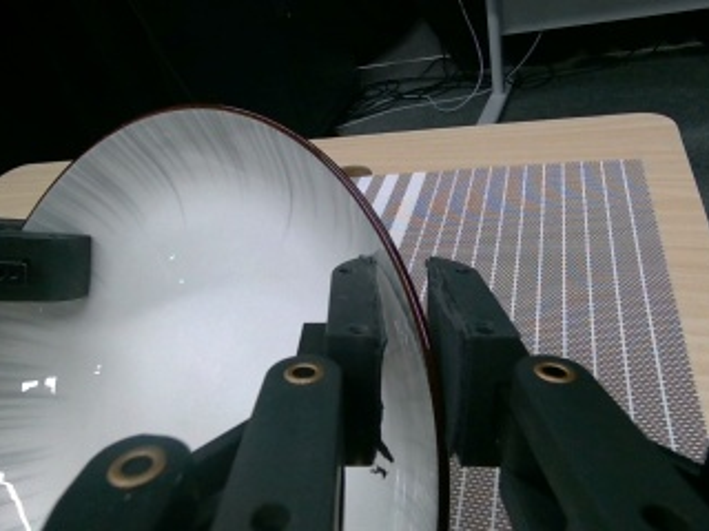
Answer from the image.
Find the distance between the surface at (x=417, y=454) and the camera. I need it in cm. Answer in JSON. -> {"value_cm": 9.1}
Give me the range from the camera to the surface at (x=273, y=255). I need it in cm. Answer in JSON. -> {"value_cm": 15.3}
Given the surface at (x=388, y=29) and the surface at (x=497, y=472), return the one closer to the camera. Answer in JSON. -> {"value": "surface at (x=497, y=472)"}
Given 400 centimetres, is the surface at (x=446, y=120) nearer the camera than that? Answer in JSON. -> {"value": true}
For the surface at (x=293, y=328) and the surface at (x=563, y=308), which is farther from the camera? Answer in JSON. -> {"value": "surface at (x=563, y=308)"}
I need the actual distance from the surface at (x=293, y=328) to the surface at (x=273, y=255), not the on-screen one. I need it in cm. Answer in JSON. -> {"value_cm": 2.4}
